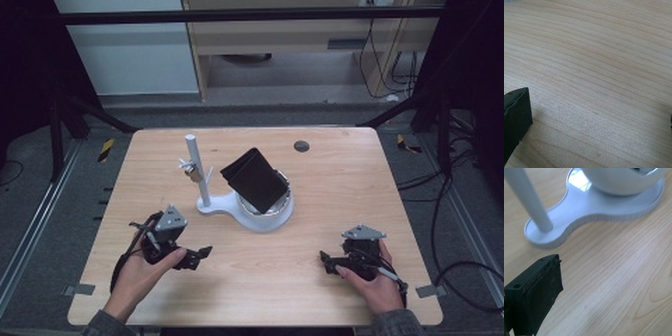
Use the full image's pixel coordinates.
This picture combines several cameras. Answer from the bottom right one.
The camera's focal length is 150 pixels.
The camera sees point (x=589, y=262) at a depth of 8.0 inches.
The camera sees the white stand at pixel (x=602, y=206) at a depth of 9.1 inches.
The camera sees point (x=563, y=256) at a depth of 8.3 inches.
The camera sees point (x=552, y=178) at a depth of 11.6 inches.
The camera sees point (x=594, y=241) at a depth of 8.6 inches.
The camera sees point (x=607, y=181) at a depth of 7.5 inches.
